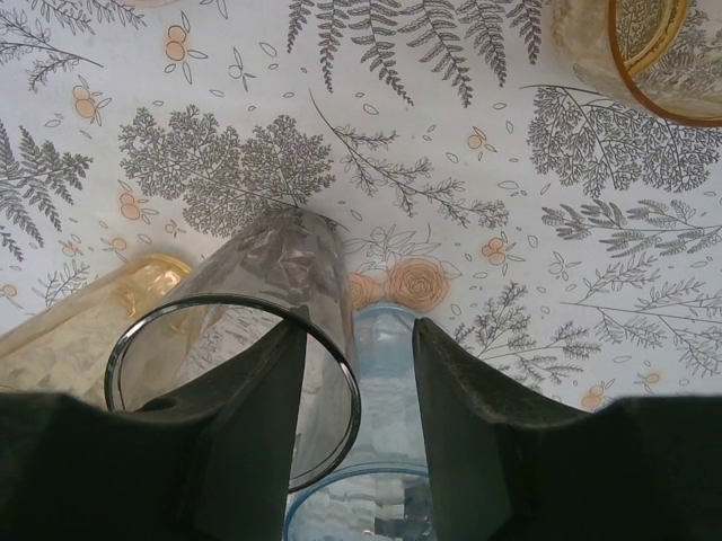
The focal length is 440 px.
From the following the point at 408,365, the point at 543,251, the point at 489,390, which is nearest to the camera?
the point at 489,390

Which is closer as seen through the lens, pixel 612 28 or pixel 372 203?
pixel 612 28

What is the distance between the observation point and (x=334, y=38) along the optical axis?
221 millimetres

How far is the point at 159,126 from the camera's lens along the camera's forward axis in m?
0.242

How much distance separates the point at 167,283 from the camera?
268mm

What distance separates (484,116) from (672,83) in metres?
0.096

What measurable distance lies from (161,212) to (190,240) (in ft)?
0.075

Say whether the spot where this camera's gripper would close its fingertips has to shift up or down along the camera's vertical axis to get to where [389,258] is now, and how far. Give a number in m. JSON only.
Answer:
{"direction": "up", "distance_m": 0.025}

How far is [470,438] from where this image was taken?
0.067 meters

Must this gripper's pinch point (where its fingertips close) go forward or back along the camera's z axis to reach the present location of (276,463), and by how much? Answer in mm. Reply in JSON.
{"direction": "back", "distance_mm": 51}

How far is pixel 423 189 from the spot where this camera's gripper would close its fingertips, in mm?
127

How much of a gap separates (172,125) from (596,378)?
1.029 feet

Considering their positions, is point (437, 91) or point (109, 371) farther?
point (437, 91)

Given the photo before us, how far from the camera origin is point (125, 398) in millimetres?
146

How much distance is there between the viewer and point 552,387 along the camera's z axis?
0.309 meters

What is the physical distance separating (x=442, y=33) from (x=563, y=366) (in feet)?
0.735

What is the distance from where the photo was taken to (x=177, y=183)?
0.256 metres

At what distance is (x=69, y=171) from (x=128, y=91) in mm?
62

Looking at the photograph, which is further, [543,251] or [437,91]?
[543,251]

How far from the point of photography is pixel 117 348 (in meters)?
0.141

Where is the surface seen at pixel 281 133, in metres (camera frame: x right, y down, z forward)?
(-0.045, -0.074, 0.242)

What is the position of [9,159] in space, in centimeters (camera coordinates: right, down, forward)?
(-20.3, -6.3, 25.3)

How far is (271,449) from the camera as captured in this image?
9.2cm

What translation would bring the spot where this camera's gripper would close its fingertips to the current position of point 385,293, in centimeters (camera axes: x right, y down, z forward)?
(1.6, -0.3, 13.2)

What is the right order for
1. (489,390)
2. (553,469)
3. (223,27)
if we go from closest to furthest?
(553,469)
(489,390)
(223,27)

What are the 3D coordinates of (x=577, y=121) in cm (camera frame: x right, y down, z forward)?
(11.3, -7.8, 23.4)

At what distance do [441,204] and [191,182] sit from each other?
14.5 centimetres
